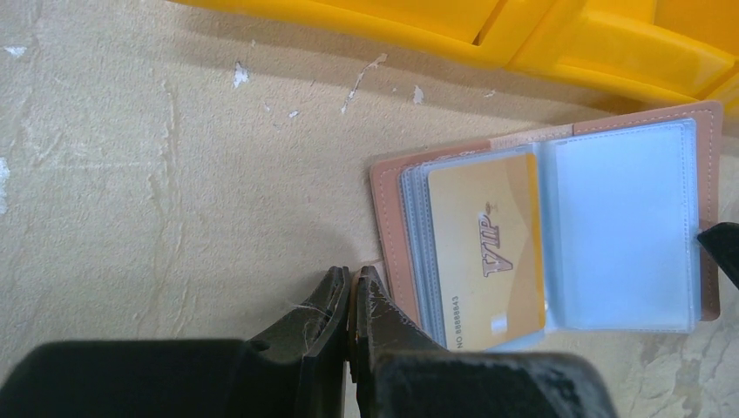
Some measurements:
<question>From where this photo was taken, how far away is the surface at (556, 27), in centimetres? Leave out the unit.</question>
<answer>12.4</answer>
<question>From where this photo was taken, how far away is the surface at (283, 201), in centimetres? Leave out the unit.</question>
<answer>14.4</answer>
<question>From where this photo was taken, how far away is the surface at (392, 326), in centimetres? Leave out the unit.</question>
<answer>8.5</answer>
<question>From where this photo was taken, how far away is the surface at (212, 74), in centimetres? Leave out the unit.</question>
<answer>13.1</answer>
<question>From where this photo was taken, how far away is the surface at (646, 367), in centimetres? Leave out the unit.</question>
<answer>23.1</answer>
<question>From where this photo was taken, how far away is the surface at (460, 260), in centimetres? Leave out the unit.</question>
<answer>16.1</answer>
